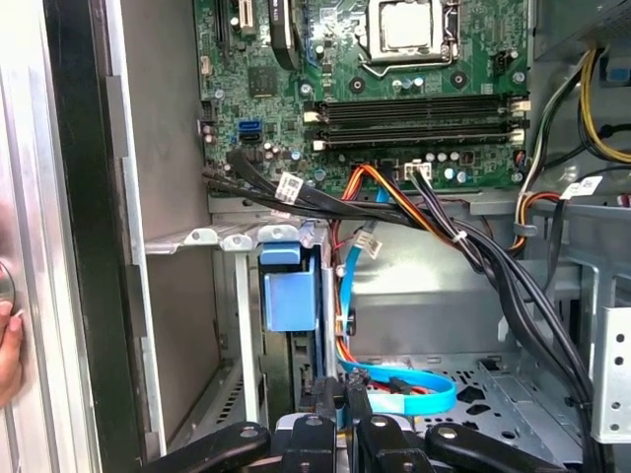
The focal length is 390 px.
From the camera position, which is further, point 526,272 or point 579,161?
point 579,161

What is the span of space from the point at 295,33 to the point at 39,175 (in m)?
0.257

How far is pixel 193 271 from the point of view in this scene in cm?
28.4

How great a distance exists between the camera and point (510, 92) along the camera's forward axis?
0.275m

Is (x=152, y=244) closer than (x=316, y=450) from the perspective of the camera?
No

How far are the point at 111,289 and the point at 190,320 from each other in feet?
0.393

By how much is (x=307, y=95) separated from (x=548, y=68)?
0.184 metres

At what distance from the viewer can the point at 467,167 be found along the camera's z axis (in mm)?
294

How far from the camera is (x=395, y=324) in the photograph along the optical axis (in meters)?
0.334

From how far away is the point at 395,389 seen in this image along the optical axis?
0.634ft

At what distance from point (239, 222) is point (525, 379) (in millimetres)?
259

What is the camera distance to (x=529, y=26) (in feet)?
0.936

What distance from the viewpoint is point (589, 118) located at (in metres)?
0.260

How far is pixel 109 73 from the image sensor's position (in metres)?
0.153

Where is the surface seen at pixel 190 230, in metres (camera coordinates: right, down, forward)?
(-0.088, -0.008, 0.274)

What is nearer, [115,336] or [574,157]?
[115,336]

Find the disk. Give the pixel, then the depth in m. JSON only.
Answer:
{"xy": [292, 296], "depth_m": 0.173}

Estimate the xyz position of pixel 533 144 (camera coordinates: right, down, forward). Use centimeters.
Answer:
(16.6, -7.4, 29.5)
